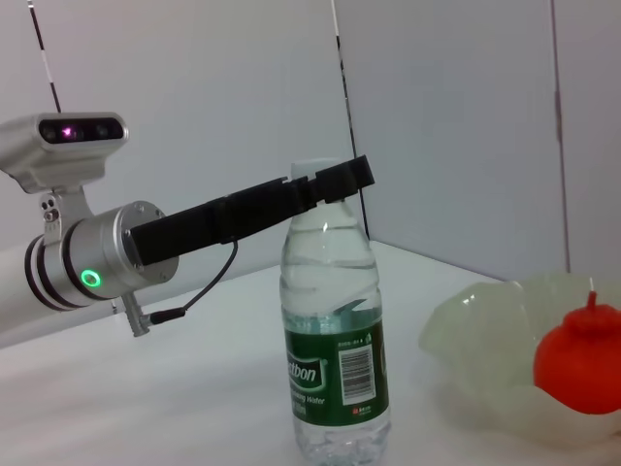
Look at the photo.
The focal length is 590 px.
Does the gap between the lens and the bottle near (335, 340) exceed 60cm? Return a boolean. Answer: False
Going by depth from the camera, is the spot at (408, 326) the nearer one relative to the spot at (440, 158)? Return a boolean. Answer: True
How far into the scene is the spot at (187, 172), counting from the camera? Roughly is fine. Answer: Depth: 84cm.
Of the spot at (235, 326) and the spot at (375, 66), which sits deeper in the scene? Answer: The farther one is the spot at (375, 66).
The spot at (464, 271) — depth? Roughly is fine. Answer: 75cm.
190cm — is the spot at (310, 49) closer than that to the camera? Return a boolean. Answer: True
